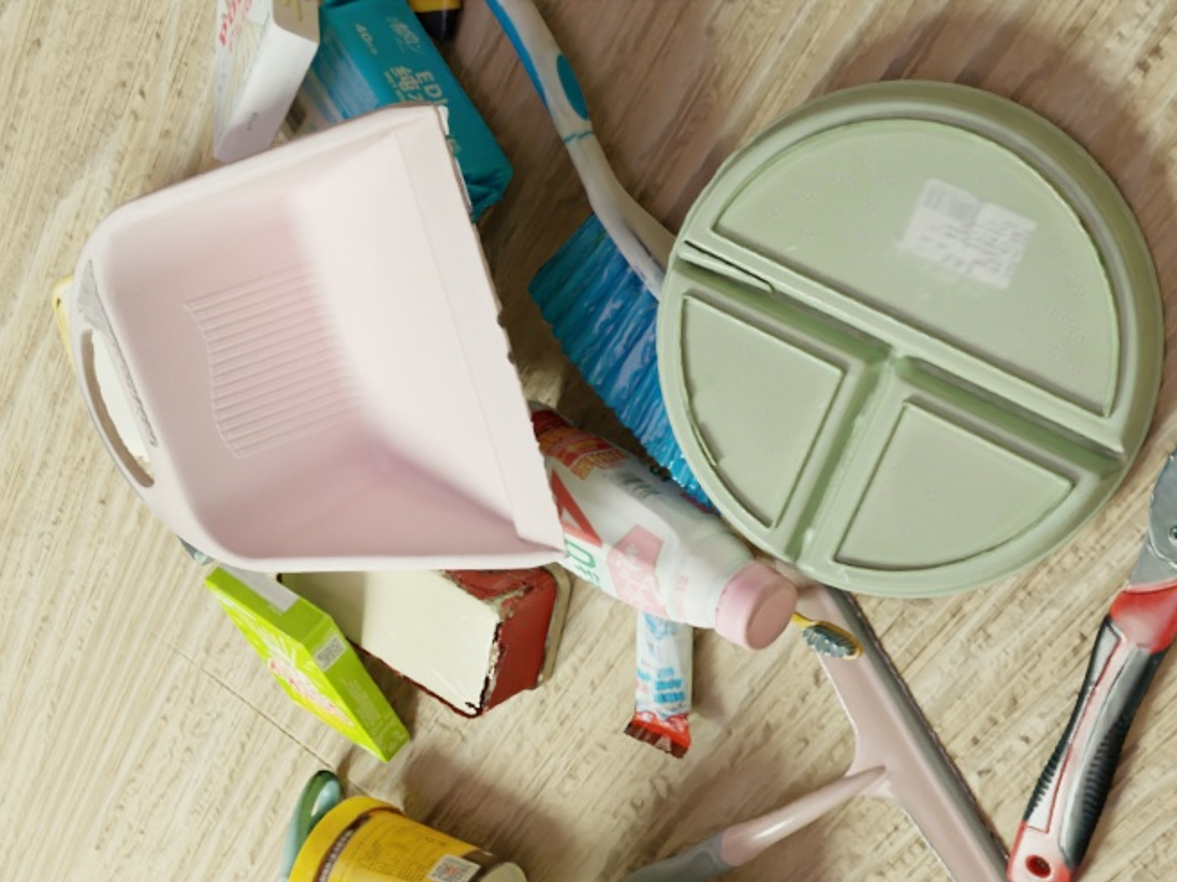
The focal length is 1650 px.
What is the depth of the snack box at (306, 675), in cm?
100.3
